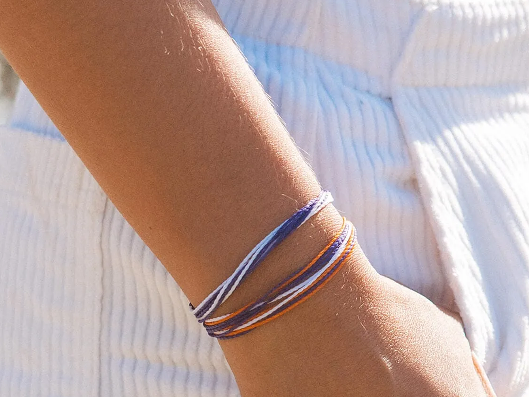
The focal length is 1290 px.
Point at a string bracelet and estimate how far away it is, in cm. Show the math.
Pixel: (287, 289)
Opposite edges: (217, 338), (355, 241)
Span in pixels = √((355 - 217)² + (338 - 241)²) = 169 px
Real span ≈ 5.3 cm
Distance from the camera = focal length × real span / span in pixels = 1290 × 5.3 / 169 = 40.5 cm
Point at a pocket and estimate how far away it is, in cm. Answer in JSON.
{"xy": [17, 338], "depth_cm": 47.5}
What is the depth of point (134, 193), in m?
0.409
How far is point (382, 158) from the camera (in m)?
0.445
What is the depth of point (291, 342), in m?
0.405
